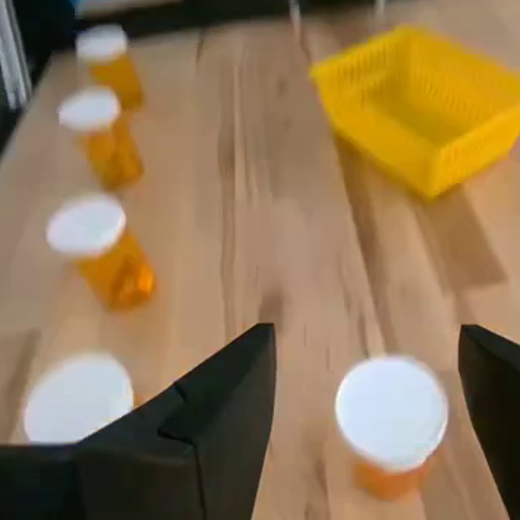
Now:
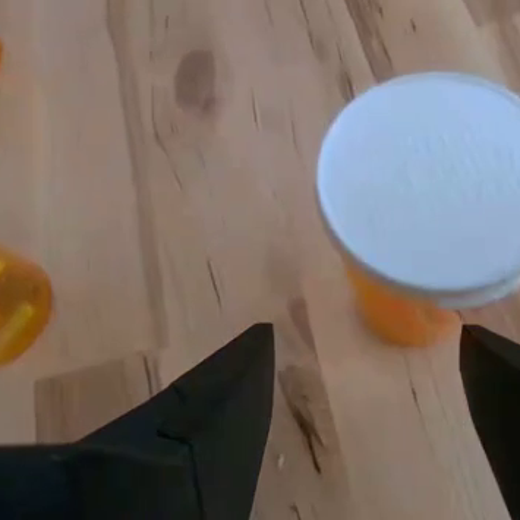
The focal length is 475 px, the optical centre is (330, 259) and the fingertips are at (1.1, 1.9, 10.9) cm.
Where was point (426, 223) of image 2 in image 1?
[384, 432]
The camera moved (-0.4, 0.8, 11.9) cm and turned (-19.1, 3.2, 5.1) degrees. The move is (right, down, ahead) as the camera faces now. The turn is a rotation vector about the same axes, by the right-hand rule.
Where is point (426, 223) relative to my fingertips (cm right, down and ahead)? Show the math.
Same point in image 1: (384, 432)
Lens distortion: small
Without the rotation = (384, 432) rotated by (19.1, -3.2, -5.1) degrees = (362, 262)
Parallax in x = 362 - 426 = -64 px
Pixels from centre = 362 - 330 = 32 px
Depth = (focal length × move right - pixels from centre × move ahead) / parallax = (475 × (-0.4) - 32 × 11.9) / (-64) = (-190 - 380.8) / (-64) = -570.8 / (-64) = 8.9 cm
Right of the camera = (x - centre x) × depth / focal length = (426 - 330) × 8.9 / 475 = 1.8 cm
Down from the camera = (y - centre y) × depth / focal length = (223 - 259) × 8.9 / 475 = -0.7 cm
From the fingertips = (right, down, depth) - fingertips = (1.8, -0.7, 8.9) - (1.1, 1.9, 10.9) = (0.7, -2.6, -2.0) cm
Would closing now pinch that exact spot? no
